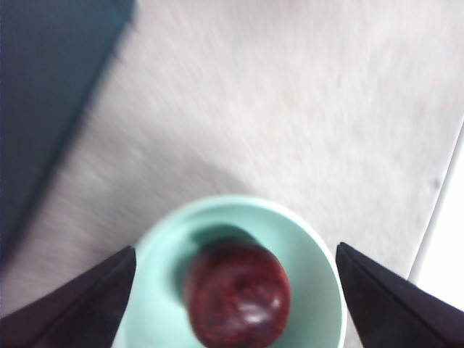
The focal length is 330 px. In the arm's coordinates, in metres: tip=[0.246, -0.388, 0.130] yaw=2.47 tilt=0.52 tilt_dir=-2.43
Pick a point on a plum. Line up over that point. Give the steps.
Plum: at (235, 293)
Spot straight below the gripper: (226, 243)
Offset right in the picture ≈ 0.003 m
Offset up in the picture ≈ -0.025 m
Picture right, in the arm's axes = (cos(yaw), sin(yaw)) = (cos(2.47), sin(2.47)) = (-0.783, 0.622)
Picture up, in the arm's axes = (-sin(yaw), cos(yaw)) = (-0.622, -0.783)
Move = offset right × picture right + offset up × picture up = 0.003 × (-0.783, 0.622) + (-0.025) × (-0.622, -0.783) = (0.013, 0.021) m
Target = tip + move = (0.246, -0.388) + (0.013, 0.021) = (0.259, -0.367) m
Length of the move = √(0.013² + 0.021²) = 0.025 m
Lined up to begin with (within 0.02 m)? 0.025 ≥ 0.02, so no
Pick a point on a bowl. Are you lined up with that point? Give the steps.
Bowl: at (312, 254)
Spot straight below the gripper: (226, 243)
Offset right in the picture ≈ 0.048 m
Offset up in the picture ≈ -0.006 m
Picture right, in the arm's axes = (cos(yaw), sin(yaw)) = (cos(2.47), sin(2.47)) = (-0.783, 0.622)
Picture up, in the arm's axes = (-sin(yaw), cos(yaw)) = (-0.622, -0.783)
Move = offset right × picture right + offset up × picture up = 0.048 × (-0.783, 0.622) + (-0.006) × (-0.622, -0.783) = (-0.034, 0.035) m
Target = tip + move = (0.246, -0.388) + (-0.034, 0.035) = (0.212, -0.353) m
Length of the move = √((-0.034)² + 0.035²) = 0.049 m
Lined up (within 0.02 m)? 0.049 ≥ 0.02, so no
